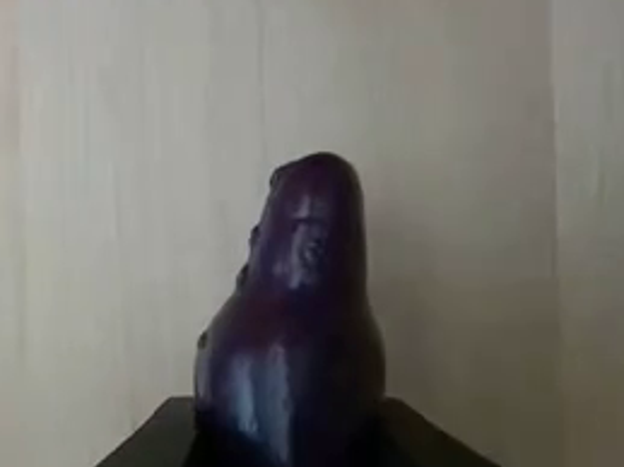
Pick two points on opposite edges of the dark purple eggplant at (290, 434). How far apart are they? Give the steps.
Real size: about 2.1 cm
Opposite edges: (197, 431), (375, 437)
Apparent size = sqrt((375 - 197)^2 + (437 - 431)^2) = 178 px
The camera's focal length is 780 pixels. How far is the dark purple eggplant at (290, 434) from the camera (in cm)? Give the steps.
Distance = focal length * real size / apparent size = 780 * 2.1 / 178 = 9.2 cm
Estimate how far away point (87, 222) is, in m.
0.141
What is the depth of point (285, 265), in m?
0.095
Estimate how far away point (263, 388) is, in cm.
8.9
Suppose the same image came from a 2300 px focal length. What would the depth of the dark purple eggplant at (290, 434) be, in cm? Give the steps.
Distance = focal length * real size / apparent size = 2300 * 2.1 / 178 = 27.1 cm
